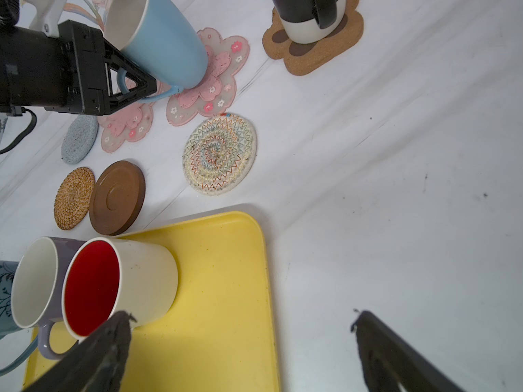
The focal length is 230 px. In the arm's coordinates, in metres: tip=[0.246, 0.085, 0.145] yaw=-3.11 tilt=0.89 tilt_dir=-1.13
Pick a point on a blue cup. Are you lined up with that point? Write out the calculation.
Blue cup: pixel (162, 38)
Spot straight below the gripper: (301, 298)
Error right in the picture ≈ -0.106 m
Error up in the picture ≈ 0.243 m
Picture right, in the arm's axes = (cos(yaw), sin(yaw)) = (cos(-3.11), sin(-3.11)) = (-1.000, -0.032)
Picture up, in the arm's axes = (-sin(yaw), cos(yaw)) = (0.032, -1.000)
Move = error right * picture right + error up * picture up = -0.106 * (-1.000, -0.032) + 0.243 * (0.032, -1.000) = (0.114, -0.240) m
Target = tip + move = (0.246, 0.085) + (0.114, -0.240) = (0.360, -0.155) m
Length of the move = sqrt(0.114^2 + (-0.240)^2) = 0.266 m
Lined up (within 0.02 m)? 0.266 >= 0.02, so no
